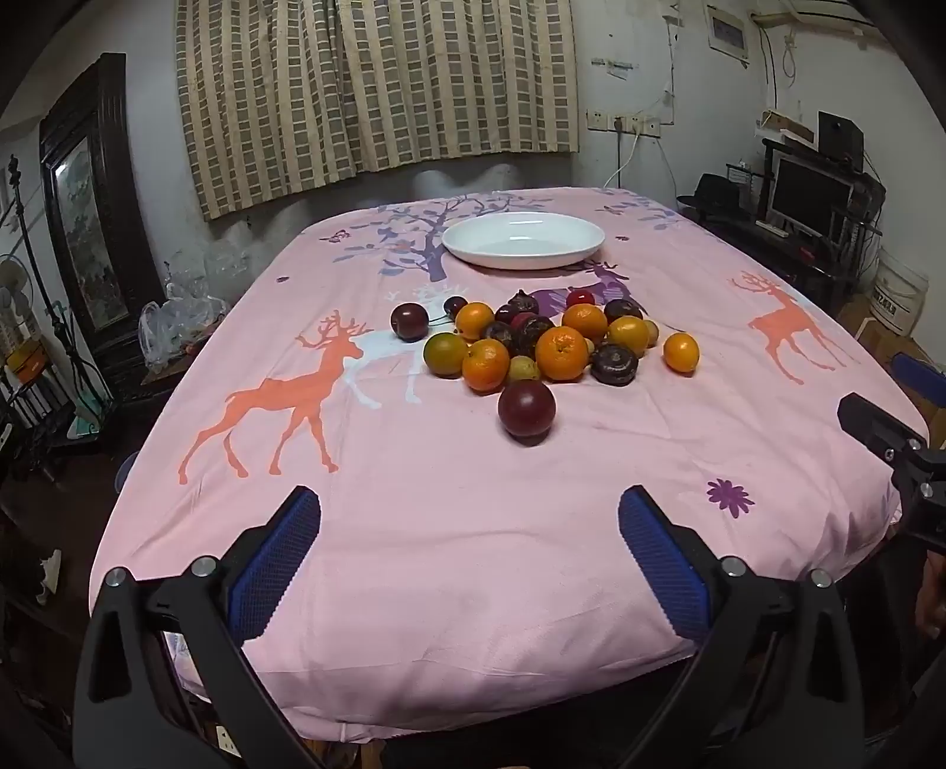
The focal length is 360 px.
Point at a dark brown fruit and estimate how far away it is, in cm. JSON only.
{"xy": [527, 404], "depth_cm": 24.5}
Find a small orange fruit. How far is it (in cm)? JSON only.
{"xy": [563, 348], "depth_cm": 28.4}
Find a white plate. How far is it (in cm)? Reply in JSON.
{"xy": [527, 238], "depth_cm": 58.0}
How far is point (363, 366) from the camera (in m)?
0.348
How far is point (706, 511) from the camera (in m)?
0.180
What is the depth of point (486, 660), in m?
0.142
